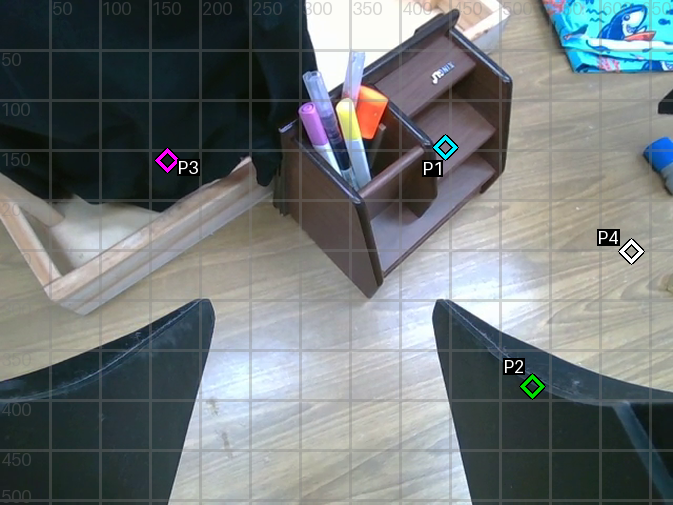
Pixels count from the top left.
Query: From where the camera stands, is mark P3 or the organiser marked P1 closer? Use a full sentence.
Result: Mark P3 and the organiser marked P1 differ in depth, and the closer of them is mark P3.
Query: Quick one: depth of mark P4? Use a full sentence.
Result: From the viewpoint of this photo, mark P4 is 44.8 cm away.
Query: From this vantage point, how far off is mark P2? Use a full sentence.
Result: Mark P2 has a depth from the camera of 7.5 cm.
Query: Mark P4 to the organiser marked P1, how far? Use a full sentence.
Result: A straight line from mark P4 to the organiser marked P1 would be 25.7 cm long.
